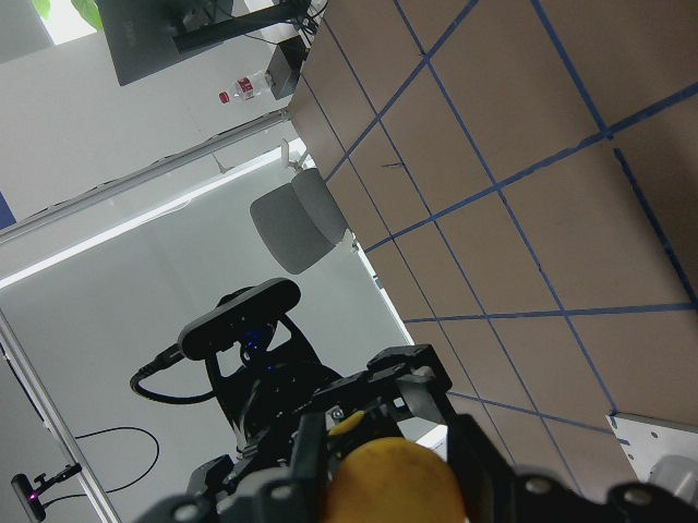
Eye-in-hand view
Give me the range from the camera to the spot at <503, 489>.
About 4.4in

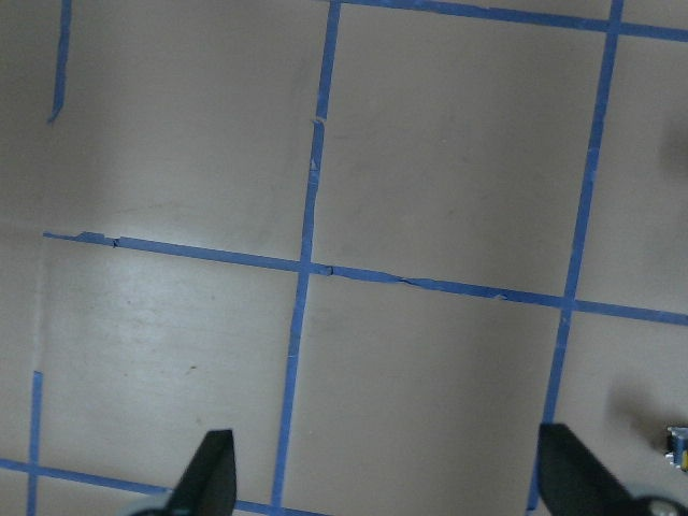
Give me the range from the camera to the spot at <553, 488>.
About 5.3in

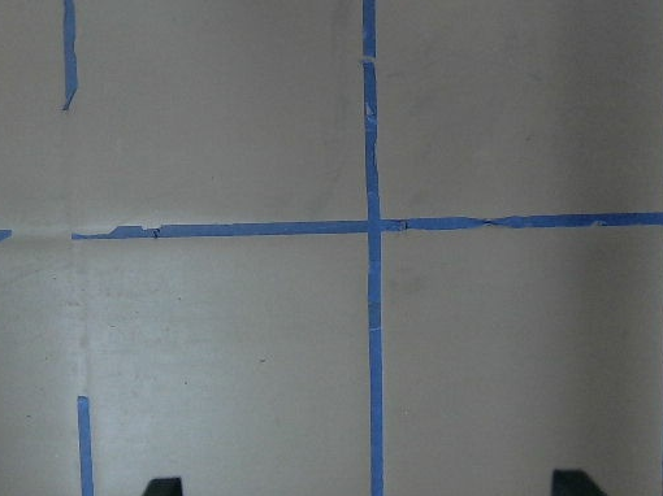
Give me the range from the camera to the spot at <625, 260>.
About 19.3in

